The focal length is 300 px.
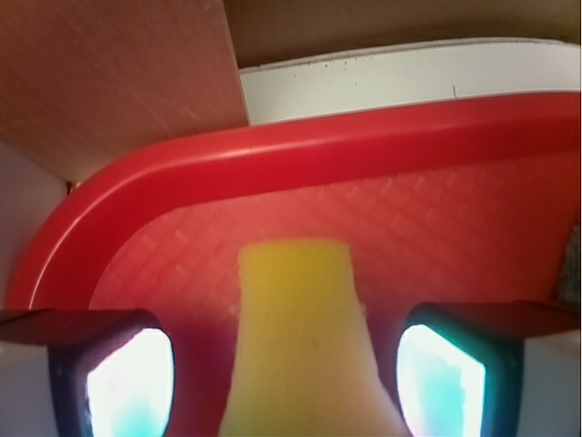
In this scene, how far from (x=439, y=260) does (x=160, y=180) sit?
0.093 m

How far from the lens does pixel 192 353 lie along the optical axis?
0.295ft

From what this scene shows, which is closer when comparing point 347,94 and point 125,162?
point 125,162

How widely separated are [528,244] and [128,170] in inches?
5.21

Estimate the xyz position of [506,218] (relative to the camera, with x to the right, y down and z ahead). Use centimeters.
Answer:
(7.8, -0.2, 9.7)

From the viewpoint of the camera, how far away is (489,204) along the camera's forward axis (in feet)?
0.324

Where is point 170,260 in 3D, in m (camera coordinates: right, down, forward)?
(-0.035, 0.012, 0.098)

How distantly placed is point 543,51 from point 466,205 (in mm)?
99

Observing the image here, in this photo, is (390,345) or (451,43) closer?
(390,345)

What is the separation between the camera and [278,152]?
3.64 inches

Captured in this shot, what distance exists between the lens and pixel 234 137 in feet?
0.305

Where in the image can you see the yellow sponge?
(295, 309)

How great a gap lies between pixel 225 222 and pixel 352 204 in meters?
0.043

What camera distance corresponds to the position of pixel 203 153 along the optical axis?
9.2 centimetres

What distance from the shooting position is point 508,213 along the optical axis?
9.7cm

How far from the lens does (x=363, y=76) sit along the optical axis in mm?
122

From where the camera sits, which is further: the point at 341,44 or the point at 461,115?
the point at 341,44

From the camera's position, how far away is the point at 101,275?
98 mm
